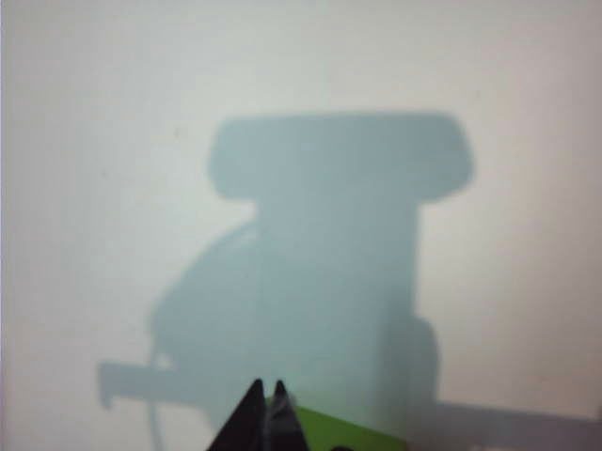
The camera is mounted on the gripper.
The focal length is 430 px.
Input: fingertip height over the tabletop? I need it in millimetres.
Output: 51 millimeters
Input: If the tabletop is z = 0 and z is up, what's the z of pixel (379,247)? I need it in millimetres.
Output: 0 millimeters
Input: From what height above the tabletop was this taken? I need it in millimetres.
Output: 131 millimeters
